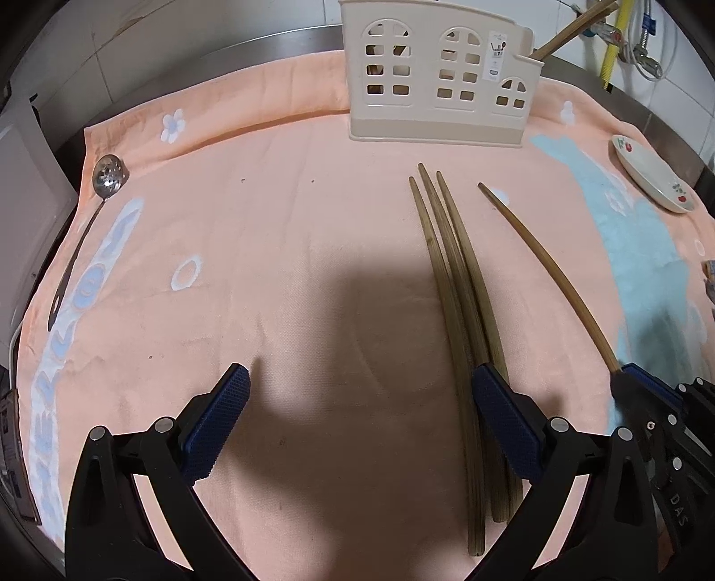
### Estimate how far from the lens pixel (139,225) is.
7.7 inches.

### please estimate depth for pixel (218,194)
8.0 inches.

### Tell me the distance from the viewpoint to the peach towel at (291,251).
6.4 inches.

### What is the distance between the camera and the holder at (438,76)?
6.9 inches.

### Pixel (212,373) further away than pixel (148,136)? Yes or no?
No.

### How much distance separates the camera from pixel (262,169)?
8.5 inches.

